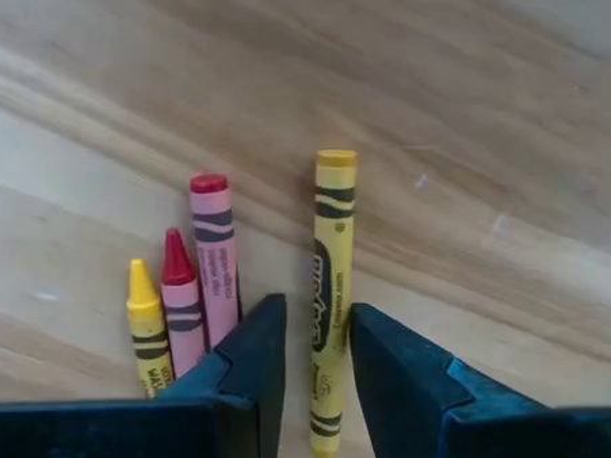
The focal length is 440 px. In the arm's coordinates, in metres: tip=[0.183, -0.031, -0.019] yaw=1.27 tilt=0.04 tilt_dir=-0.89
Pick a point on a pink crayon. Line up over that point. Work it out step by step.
Pink crayon: pixel (214, 256)
Spot straight below the gripper: (325, 318)
Offset right in the image ≈ -0.026 m
Offset up in the image ≈ 0.018 m
Image right, in the arm's axes = (cos(yaw), sin(yaw)) = (cos(1.27), sin(1.27)) = (0.296, 0.955)
Image up, in the arm's axes = (-sin(yaw), cos(yaw)) = (-0.955, 0.296)
Move = offset right × image right + offset up × image up = -0.026 × (0.296, 0.955) + 0.018 × (-0.955, 0.296) = (-0.025, -0.020) m
Target = tip + move = (0.183, -0.031) + (-0.025, -0.020) = (0.158, -0.051) m
Length of the move = √((-0.025)² + (-0.020)²) = 0.032 m
Lined up before moving (within 0.02 m)? 0.032 ≥ 0.02, so no
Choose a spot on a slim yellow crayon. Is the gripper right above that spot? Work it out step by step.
Slim yellow crayon: pixel (329, 304)
Spot straight below the gripper: (325, 318)
Offset right in the image ≈ 0.001 m
Offset up in the image ≈ 0.007 m
Image right, in the arm's axes = (cos(yaw), sin(yaw)) = (cos(1.27), sin(1.27)) = (0.296, 0.955)
Image up, in the arm's axes = (-sin(yaw), cos(yaw)) = (-0.955, 0.296)
Move = offset right × image right + offset up × image up = 0.001 × (0.296, 0.955) + 0.007 × (-0.955, 0.296) = (-0.006, 0.003) m
Target = tip + move = (0.183, -0.031) + (-0.006, 0.003) = (0.177, -0.028) m
Length of the move = √((-0.006)² + 0.003²) = 0.007 m
Lined up (within 0.02 m)? 0.007 < 0.02, so yes
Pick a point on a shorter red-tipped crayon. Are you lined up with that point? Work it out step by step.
Shorter red-tipped crayon: pixel (180, 304)
Spot straight below the gripper: (325, 318)
Offset right in the image ≈ -0.034 m
Offset up in the image ≈ 0.007 m
Image right, in the arm's axes = (cos(yaw), sin(yaw)) = (cos(1.27), sin(1.27)) = (0.296, 0.955)
Image up, in the arm's axes = (-sin(yaw), cos(yaw)) = (-0.955, 0.296)
Move = offset right × image right + offset up × image up = -0.034 × (0.296, 0.955) + 0.007 × (-0.955, 0.296) = (-0.017, -0.030) m
Target = tip + move = (0.183, -0.031) + (-0.017, -0.030) = (0.166, -0.061) m
Length of the move = √((-0.017)² + (-0.030)²) = 0.034 m
Lined up (within 0.02 m)? 0.034 ≥ 0.02, so no
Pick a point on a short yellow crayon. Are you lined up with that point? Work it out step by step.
Short yellow crayon: pixel (148, 338)
Spot straight below the gripper: (325, 318)
Offset right in the image ≈ -0.042 m
Offset up in the image ≈ -0.002 m
Image right, in the arm's axes = (cos(yaw), sin(yaw)) = (cos(1.27), sin(1.27)) = (0.296, 0.955)
Image up, in the arm's axes = (-sin(yaw), cos(yaw)) = (-0.955, 0.296)
Move = offset right × image right + offset up × image up = -0.042 × (0.296, 0.955) + (-0.002) × (-0.955, 0.296) = (-0.011, -0.041) m
Target = tip + move = (0.183, -0.031) + (-0.011, -0.041) = (0.172, -0.072) m
Length of the move = √((-0.011)² + (-0.041)²) = 0.042 m
Lined up (within 0.02 m)? 0.042 ≥ 0.02, so no
